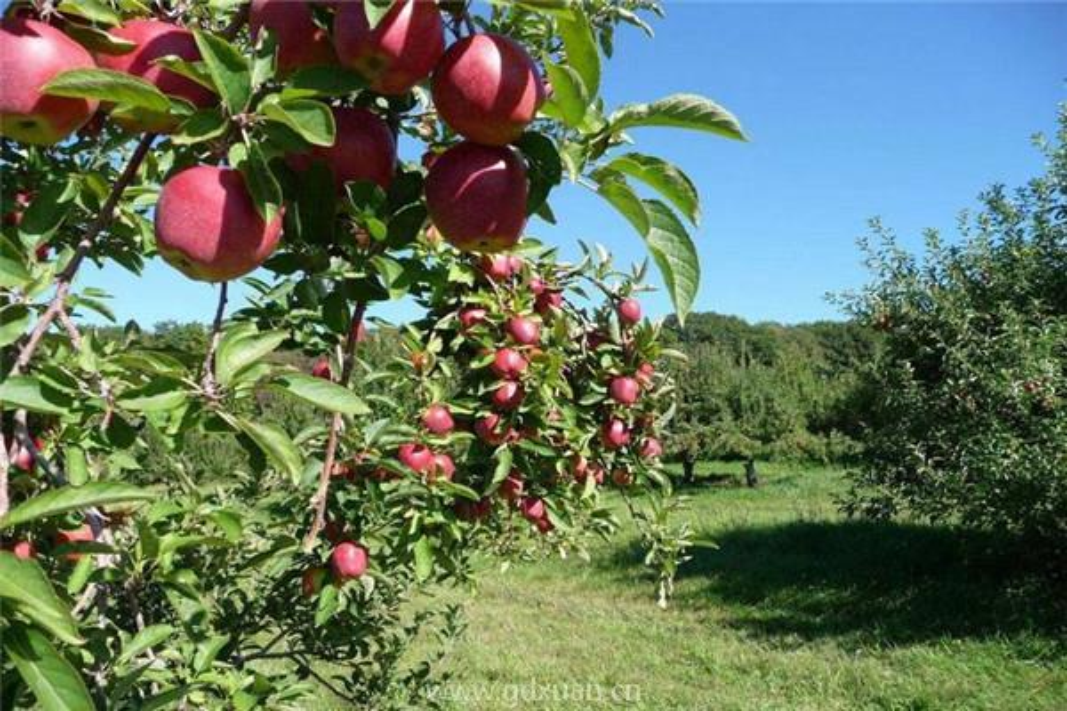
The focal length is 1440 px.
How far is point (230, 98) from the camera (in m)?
0.830
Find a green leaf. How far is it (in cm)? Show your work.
Location: (680, 116)
Opposite edges: (612, 114), (737, 119)
Span in the image = √((737 − 612)² + (119 − 114)²) = 125 px
Actual span ≈ 7.6 cm
Distance = focal length × actual span / span in the image = 1440 × 7.6 / 125 = 87.6 cm
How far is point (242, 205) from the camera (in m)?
0.859
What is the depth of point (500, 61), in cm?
84.5
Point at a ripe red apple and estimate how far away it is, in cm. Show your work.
Location: (212, 224)
Opposite edges: (164, 189), (262, 262)
Span in the image = √((262 − 164)² + (262 − 189)²) = 122 px
Actual span ≈ 7.3 cm
Distance = focal length × actual span / span in the image = 1440 × 7.3 / 122 = 86.2 cm
